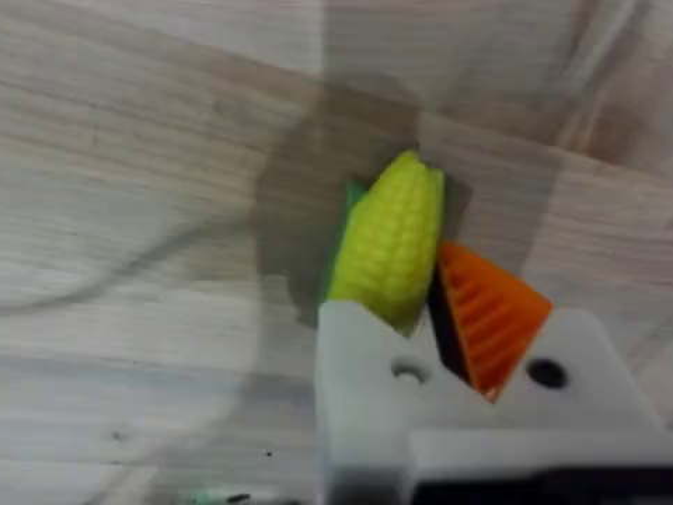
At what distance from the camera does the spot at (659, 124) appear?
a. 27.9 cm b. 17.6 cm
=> b
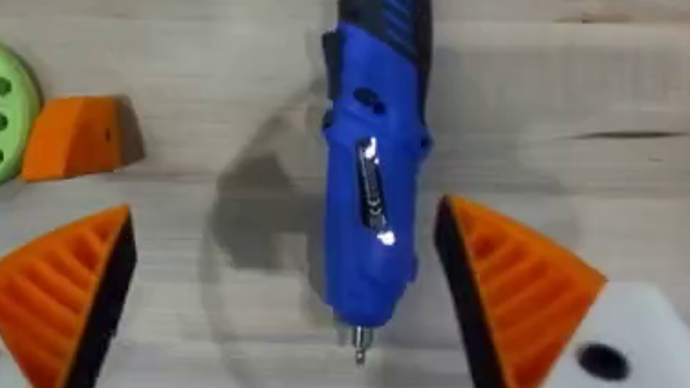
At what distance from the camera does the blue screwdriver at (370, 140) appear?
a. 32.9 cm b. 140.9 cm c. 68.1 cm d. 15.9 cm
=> a
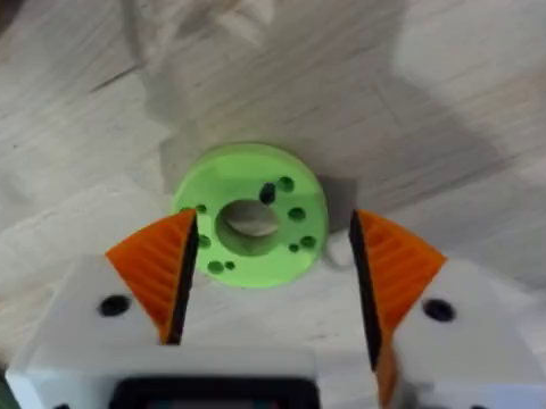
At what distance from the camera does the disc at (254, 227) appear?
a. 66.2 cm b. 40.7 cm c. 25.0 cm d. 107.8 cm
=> c
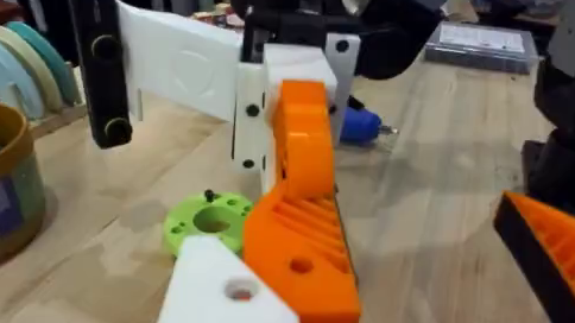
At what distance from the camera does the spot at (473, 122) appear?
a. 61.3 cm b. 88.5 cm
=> a
